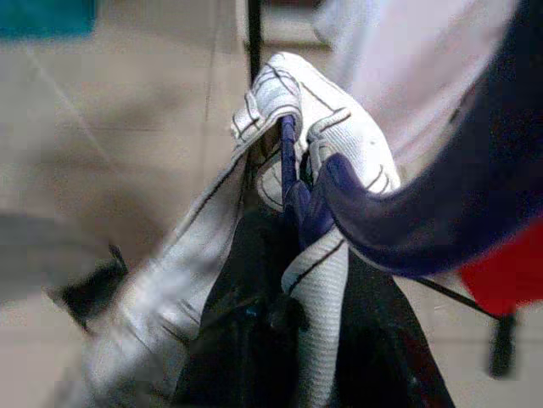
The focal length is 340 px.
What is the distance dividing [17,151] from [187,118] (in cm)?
44.8

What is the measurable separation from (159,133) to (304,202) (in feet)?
2.967

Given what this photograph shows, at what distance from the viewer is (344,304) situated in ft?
0.195

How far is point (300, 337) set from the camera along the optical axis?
57mm

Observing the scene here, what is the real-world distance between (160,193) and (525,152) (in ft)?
2.834

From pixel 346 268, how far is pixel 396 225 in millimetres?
12

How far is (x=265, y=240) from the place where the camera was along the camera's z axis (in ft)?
0.232

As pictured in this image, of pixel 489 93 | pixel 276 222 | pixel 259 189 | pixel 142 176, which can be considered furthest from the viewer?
pixel 142 176

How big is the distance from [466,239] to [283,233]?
0.037 meters

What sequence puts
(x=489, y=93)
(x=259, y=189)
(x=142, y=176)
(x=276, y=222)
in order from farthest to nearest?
(x=142, y=176) > (x=259, y=189) > (x=276, y=222) > (x=489, y=93)

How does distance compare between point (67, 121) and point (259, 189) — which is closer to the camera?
point (259, 189)

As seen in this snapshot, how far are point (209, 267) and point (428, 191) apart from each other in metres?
0.070

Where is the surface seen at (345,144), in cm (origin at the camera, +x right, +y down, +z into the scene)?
(2.3, -1.7, 10.8)

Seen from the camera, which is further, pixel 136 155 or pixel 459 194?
pixel 136 155

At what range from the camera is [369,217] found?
6.2 cm

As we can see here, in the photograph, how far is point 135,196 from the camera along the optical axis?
2.789ft

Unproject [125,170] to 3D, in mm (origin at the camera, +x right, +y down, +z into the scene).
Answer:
(-371, -75, 876)

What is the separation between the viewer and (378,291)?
0.201 feet

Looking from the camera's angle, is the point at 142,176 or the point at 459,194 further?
the point at 142,176

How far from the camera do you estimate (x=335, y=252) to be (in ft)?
0.202

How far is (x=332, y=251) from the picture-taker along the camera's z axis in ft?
0.202

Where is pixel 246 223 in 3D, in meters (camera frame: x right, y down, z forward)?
(-0.006, 0.005, 0.079)

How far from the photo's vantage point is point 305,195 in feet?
0.265
